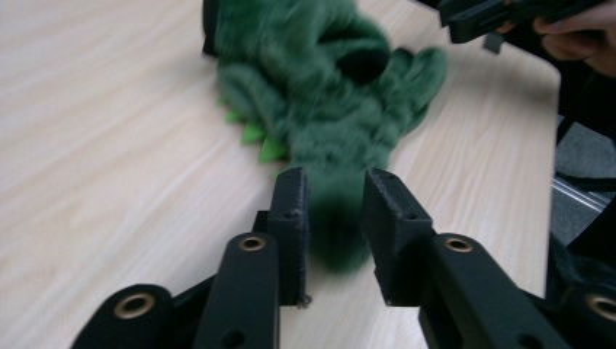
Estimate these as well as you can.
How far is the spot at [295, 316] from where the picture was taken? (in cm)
About 16.1 cm

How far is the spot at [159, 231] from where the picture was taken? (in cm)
About 17.3 cm

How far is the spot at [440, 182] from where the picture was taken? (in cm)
About 23.3 cm

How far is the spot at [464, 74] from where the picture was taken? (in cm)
About 32.5 cm

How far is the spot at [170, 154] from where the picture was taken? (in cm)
About 20.3 cm

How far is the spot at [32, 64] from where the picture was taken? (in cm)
About 22.6 cm

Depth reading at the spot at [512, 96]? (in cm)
About 31.8 cm

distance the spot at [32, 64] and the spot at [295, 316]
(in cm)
About 25.4 cm

